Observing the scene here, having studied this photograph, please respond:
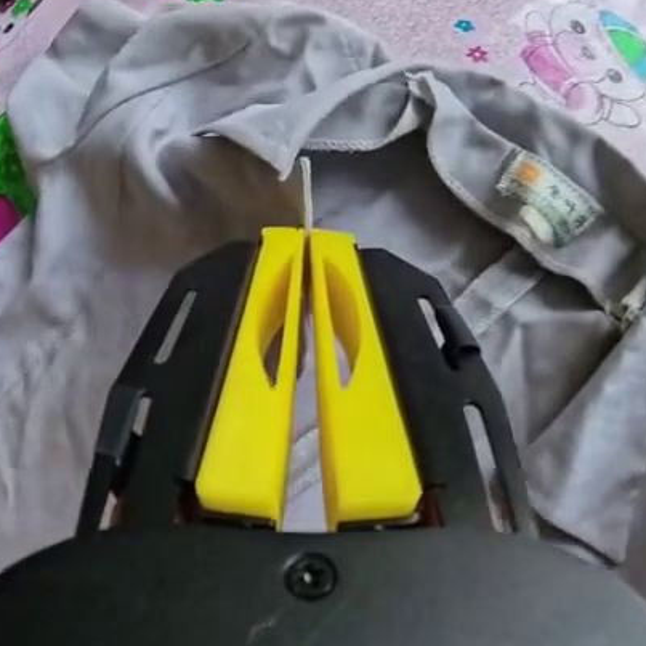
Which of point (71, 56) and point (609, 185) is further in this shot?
point (71, 56)

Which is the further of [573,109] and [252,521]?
[573,109]

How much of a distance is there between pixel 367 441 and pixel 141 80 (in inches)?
9.57

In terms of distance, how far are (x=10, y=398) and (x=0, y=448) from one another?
0.120 ft

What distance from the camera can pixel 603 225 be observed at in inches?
8.33

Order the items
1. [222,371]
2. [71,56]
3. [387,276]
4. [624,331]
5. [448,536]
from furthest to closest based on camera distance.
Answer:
[71,56], [624,331], [387,276], [222,371], [448,536]

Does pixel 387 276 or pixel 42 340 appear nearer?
pixel 387 276

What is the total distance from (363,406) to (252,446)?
0.020 meters

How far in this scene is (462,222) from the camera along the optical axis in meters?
0.237

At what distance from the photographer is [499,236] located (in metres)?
0.233

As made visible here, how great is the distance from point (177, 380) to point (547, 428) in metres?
0.198

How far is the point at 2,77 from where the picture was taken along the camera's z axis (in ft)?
1.033

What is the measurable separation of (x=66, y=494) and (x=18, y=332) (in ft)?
0.357

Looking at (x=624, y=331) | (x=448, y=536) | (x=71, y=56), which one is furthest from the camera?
(x=71, y=56)

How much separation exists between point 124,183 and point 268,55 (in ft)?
0.355

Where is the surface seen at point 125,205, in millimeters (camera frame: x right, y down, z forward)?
(-111, -63, 232)

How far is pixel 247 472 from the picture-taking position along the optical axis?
6.7 centimetres

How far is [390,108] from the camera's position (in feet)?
0.695

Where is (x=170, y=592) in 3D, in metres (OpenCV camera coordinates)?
(-0.017, 0.033, 0.048)

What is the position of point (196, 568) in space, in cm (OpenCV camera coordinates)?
(-1.5, 3.1, 5.1)

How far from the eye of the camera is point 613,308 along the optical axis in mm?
210

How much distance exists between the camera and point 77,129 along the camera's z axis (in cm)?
22.8

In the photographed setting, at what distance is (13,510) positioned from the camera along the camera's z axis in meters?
0.251
